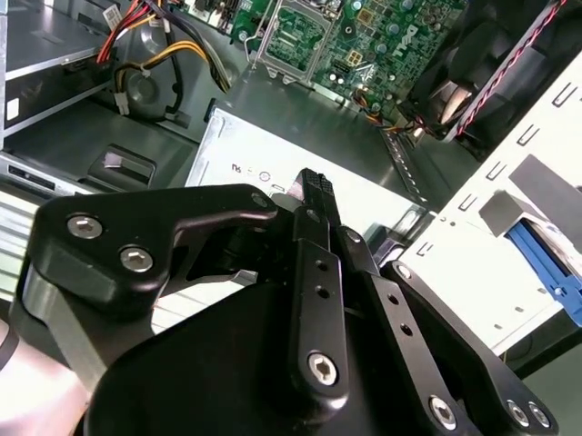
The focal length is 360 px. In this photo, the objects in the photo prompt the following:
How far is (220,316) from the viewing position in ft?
0.248

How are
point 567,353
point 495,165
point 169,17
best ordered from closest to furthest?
point 495,165 → point 169,17 → point 567,353

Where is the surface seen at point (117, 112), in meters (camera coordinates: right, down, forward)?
(-0.162, -0.098, 0.336)

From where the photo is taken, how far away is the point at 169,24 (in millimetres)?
299

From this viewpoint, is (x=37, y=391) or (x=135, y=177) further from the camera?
(x=37, y=391)

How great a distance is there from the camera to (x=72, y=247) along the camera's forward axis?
2.63 inches

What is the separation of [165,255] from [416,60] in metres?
0.298

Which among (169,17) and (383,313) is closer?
(383,313)

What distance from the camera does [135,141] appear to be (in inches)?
12.28

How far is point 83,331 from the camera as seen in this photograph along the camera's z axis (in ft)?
0.212

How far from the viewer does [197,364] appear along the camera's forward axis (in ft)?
0.206

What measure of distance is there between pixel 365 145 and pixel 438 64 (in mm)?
74

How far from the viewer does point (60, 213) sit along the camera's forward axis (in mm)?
73

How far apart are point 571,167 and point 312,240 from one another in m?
0.382

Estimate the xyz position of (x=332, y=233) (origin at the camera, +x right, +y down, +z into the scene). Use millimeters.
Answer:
(15, 6, 124)

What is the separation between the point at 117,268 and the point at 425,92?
0.797 ft

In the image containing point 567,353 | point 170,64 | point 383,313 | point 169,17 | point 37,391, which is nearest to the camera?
point 383,313

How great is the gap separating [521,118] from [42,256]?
0.200m

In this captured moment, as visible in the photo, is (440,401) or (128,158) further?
(128,158)

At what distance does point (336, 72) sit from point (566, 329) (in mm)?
1890

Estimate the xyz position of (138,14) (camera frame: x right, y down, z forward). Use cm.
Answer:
(-11.0, -14.7, 25.9)

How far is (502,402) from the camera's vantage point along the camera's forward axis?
76 mm

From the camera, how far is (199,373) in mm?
61
